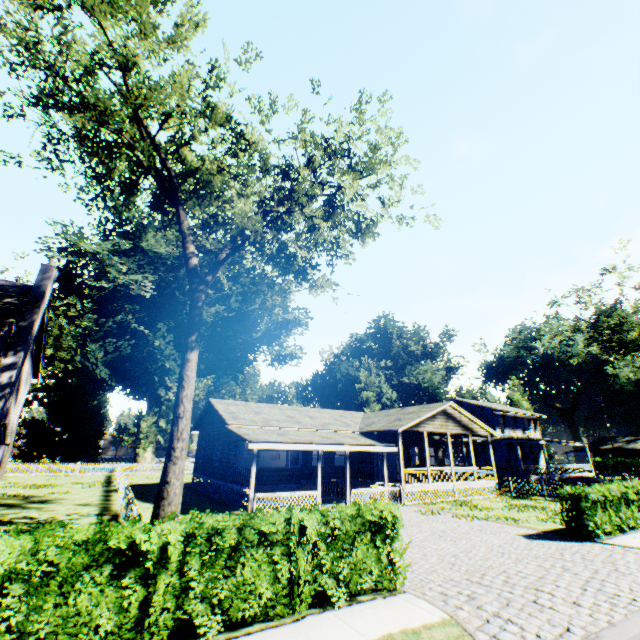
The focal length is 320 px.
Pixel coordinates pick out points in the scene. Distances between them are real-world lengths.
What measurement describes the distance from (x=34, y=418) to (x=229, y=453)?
146 ft

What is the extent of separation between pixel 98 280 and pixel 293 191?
33103mm

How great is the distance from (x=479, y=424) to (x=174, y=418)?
951 inches

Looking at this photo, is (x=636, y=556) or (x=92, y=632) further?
(x=636, y=556)

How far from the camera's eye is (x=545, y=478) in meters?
33.2

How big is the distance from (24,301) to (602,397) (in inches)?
3974

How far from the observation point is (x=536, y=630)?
5.95 metres

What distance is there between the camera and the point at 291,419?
78.9ft

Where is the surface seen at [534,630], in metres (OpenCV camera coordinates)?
(3.99, 5.77, 5.95)

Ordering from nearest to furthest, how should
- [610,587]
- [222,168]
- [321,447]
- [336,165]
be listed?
[610,587] → [222,168] → [336,165] → [321,447]

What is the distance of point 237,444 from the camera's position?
68.7ft

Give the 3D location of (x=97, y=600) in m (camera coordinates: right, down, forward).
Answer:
(-3.38, 4.26, 4.86)

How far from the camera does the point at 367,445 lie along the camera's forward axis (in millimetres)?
20078

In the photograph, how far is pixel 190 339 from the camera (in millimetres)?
10750

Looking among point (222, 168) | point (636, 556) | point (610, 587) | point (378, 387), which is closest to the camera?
point (610, 587)

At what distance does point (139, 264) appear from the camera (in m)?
40.5

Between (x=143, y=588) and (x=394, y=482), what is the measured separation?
21.2 m

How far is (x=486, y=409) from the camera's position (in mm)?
40969

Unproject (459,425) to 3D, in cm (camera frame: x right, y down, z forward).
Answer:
(1098, 830, 2519)

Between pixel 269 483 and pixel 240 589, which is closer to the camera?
pixel 240 589

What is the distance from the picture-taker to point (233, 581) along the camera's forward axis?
5781mm

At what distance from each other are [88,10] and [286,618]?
14460 mm

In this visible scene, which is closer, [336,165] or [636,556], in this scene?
[636,556]
